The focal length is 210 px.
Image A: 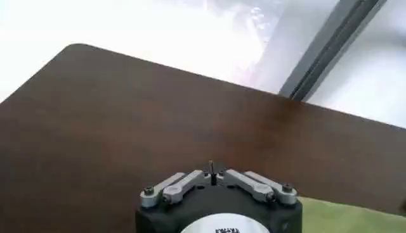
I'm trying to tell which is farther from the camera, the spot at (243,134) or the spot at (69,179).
I think the spot at (243,134).
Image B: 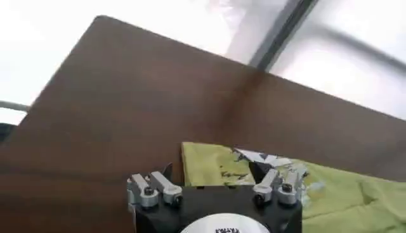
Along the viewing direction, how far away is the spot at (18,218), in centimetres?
That's 21.1 centimetres.
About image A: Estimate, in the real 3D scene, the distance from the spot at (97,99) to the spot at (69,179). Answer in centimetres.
approx 13.1 centimetres
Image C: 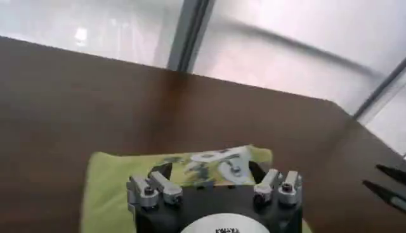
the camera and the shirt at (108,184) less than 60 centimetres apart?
yep
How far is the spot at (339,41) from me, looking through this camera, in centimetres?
It's 83.5 centimetres away.
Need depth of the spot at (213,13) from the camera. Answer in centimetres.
Roughly 68.5 centimetres.
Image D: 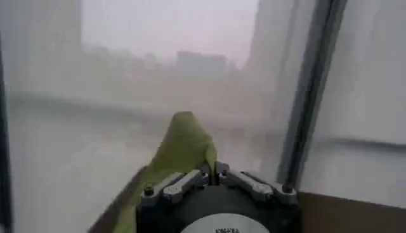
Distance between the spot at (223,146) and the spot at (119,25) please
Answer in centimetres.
It comes to 57.7 centimetres.
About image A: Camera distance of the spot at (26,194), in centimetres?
21.5 centimetres, roughly.
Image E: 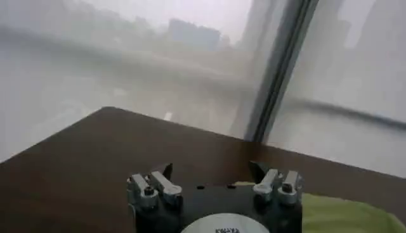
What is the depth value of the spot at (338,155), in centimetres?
It's about 83.0 centimetres away.
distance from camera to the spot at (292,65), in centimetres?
74.0 centimetres.
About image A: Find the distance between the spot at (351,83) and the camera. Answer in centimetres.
Maybe 57.4 centimetres.
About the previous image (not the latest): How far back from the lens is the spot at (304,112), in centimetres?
76.8 centimetres.
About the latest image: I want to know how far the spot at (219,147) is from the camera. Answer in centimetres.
Looks like 56.4 centimetres.
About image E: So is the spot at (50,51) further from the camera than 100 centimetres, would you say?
nope
